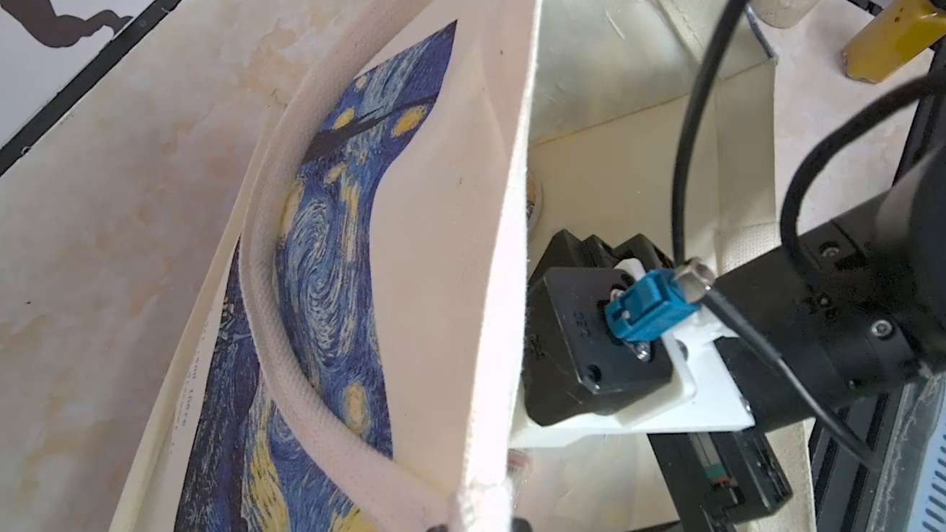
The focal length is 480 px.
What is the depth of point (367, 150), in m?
0.181
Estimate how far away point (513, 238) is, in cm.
10.0
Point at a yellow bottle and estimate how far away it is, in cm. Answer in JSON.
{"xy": [916, 19], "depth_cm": 47.1}
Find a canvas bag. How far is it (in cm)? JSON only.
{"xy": [233, 524], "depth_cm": 19.8}
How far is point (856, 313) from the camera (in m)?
0.153
